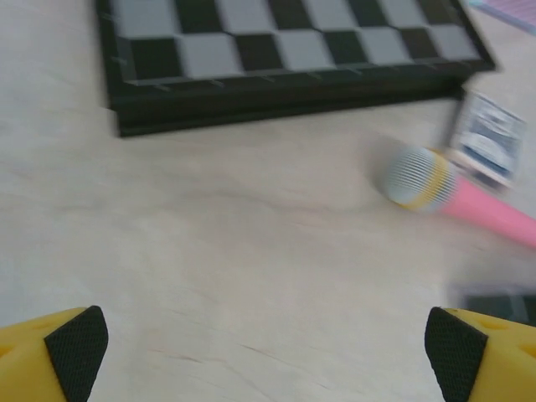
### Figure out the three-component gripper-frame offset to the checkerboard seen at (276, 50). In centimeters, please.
right by 1 cm, up by 7 cm, forward by 23 cm

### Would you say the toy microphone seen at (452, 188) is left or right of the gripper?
right

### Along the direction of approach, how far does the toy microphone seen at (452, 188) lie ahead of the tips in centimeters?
16 cm

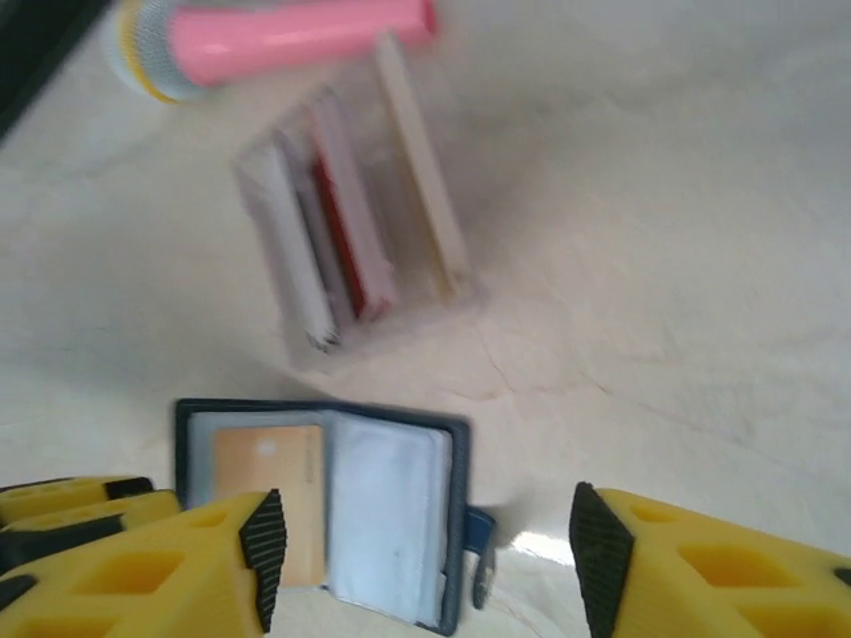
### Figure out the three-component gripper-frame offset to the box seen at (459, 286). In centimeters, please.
right by 1 cm, up by 0 cm, forward by 10 cm

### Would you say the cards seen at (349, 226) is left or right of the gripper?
left

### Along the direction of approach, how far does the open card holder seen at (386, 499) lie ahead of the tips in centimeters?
12 cm

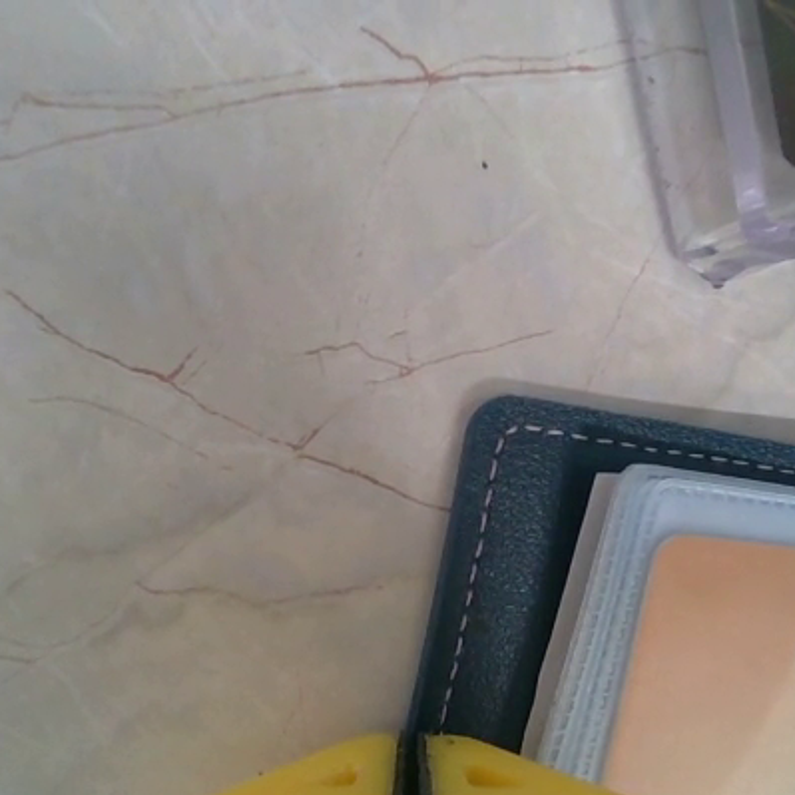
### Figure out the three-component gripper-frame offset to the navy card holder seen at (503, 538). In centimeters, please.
right by 1 cm, up by 3 cm, forward by 1 cm

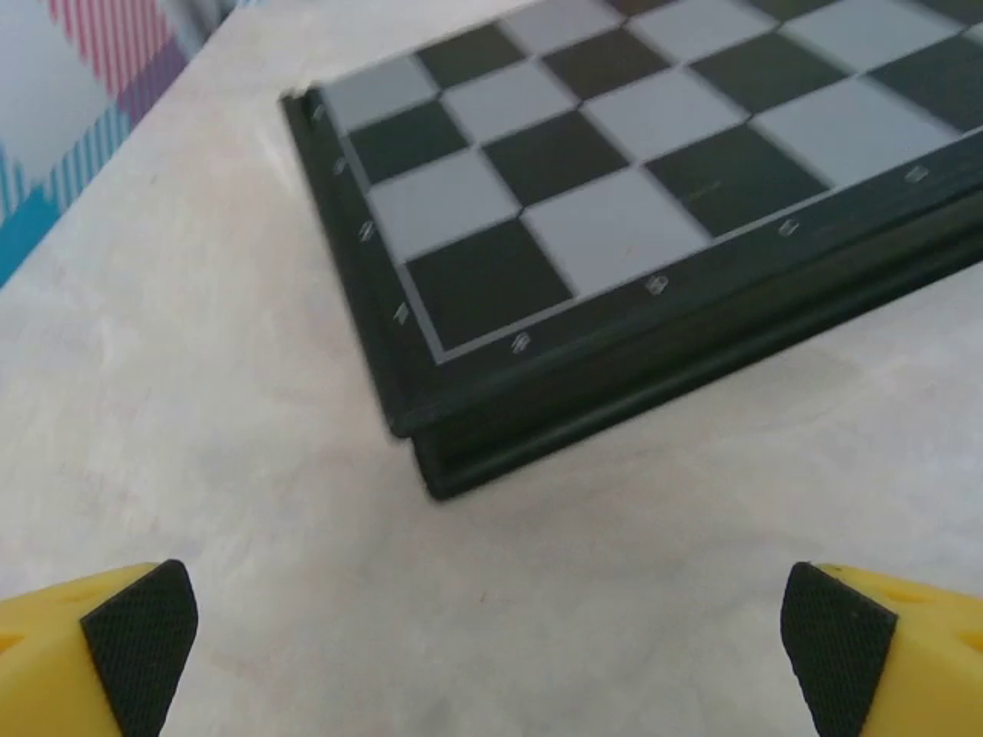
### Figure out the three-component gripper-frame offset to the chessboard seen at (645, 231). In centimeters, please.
right by 5 cm, up by 3 cm, forward by 10 cm

